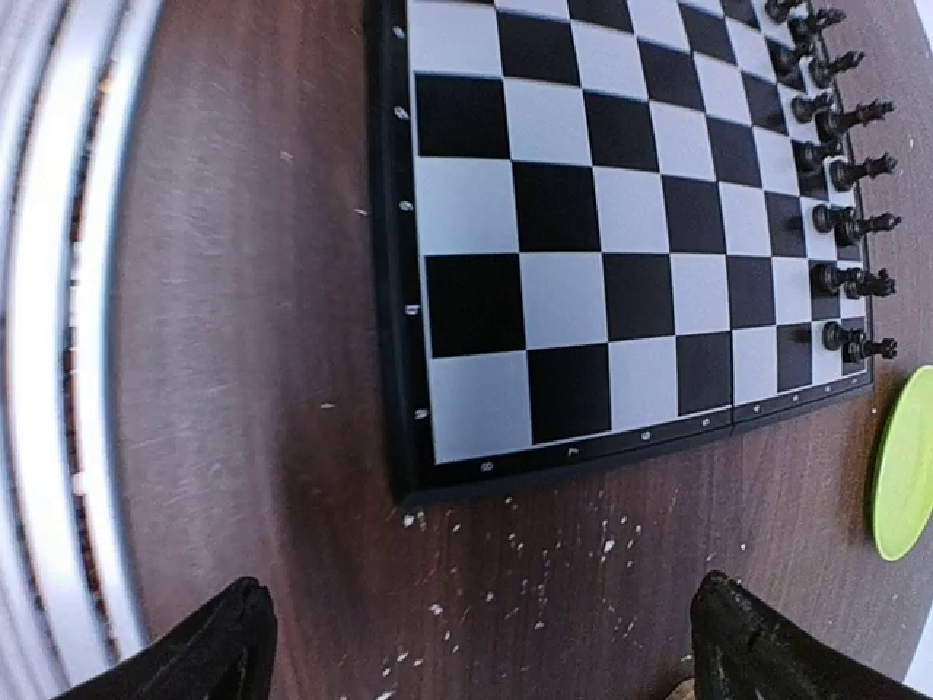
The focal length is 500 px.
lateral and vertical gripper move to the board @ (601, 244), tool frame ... 4.3 cm to the right, then 5.3 cm up.
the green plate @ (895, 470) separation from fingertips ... 36.4 cm.
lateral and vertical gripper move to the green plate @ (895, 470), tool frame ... 31.5 cm to the right, then 10.6 cm down.
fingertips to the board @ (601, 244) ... 12.5 cm.
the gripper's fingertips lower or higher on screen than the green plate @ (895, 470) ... Lower.
